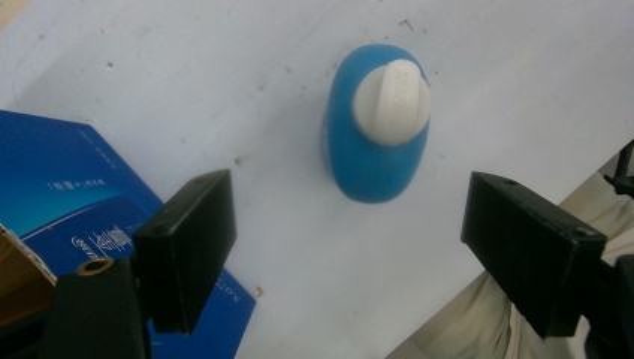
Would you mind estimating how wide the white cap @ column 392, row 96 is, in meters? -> The white cap @ column 392, row 96 has a width of 0.032 meters.
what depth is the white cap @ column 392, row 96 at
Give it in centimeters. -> The white cap @ column 392, row 96 appears at a camera distance of 12.8 centimeters.
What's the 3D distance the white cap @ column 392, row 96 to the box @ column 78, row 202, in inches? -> The distance of the white cap @ column 392, row 96 from the box @ column 78, row 202 is about 8.8 inches.
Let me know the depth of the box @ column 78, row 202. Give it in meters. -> The z-distance from the camera to the box @ column 78, row 202 is 0.224 meters.
